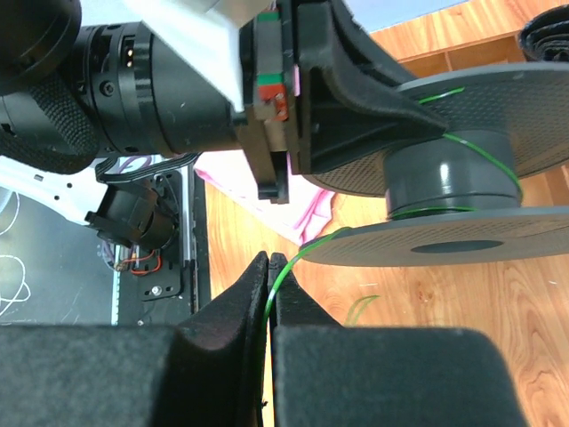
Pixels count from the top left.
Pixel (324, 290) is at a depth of 19.2 in.
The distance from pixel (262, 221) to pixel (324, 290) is 5.1 in.
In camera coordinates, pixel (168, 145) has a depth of 6.4 in.
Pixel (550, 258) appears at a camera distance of 16.7 in.
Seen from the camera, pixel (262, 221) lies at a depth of 21.3 in.
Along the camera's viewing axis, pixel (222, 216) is 22.4 in out.
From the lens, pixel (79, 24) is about 5.0 in away.
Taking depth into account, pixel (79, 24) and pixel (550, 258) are 19.1 in apart.
